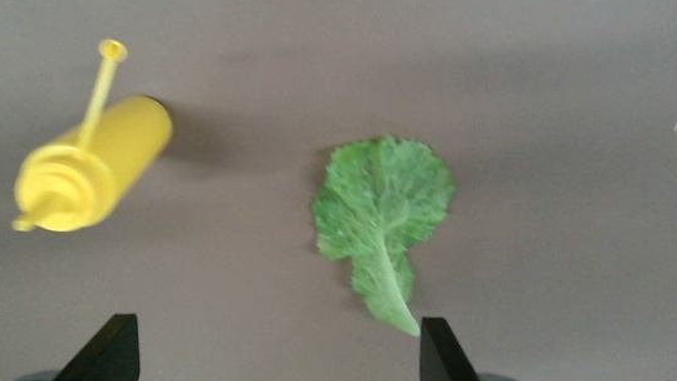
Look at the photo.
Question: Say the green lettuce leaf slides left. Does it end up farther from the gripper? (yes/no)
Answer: No

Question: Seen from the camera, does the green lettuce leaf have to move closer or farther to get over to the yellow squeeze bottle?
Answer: Closer

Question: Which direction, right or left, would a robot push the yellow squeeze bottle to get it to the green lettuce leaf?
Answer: Right

